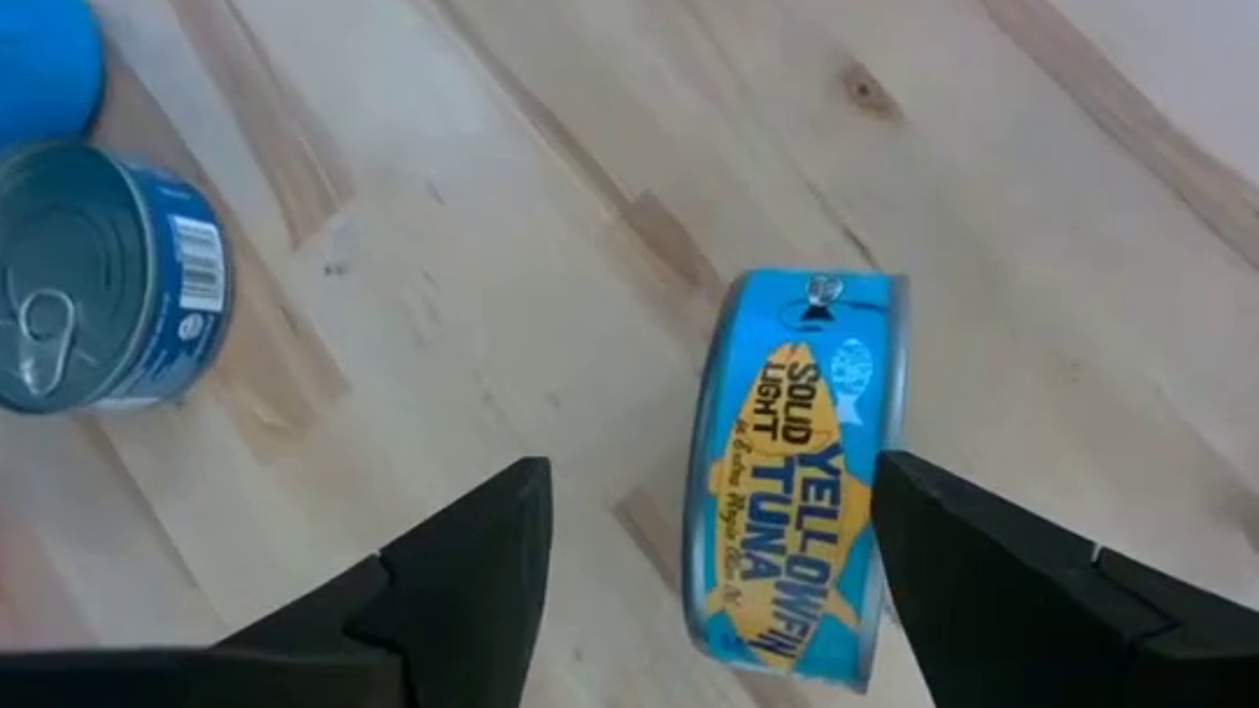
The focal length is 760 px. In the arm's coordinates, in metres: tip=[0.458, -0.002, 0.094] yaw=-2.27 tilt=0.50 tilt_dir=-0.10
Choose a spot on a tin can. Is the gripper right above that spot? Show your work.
Tin can: pixel (808, 357)
Spot straight below the gripper: (751, 483)
Gap right in the picture: about 0.009 m
Gap up in the picture: about 0.021 m
Picture right, in the arm's axes = (cos(yaw), sin(yaw)) = (cos(-2.27), sin(-2.27)) = (-0.644, -0.765)
Picture up, in the arm's axes = (-sin(yaw), cos(yaw)) = (0.765, -0.644)
Move = gap right * picture right + gap up * picture up = 0.009 * (-0.644, -0.765) + 0.021 * (0.765, -0.644) = (0.010, -0.020) m
Goal = tip + move = (0.458, -0.002) + (0.010, -0.020) = (0.468, -0.022) m
Distance to move = sqrt(0.010^2 + (-0.020)^2) = 0.022 m
Lined up (within 0.02 m)? 0.022 >= 0.02, so no
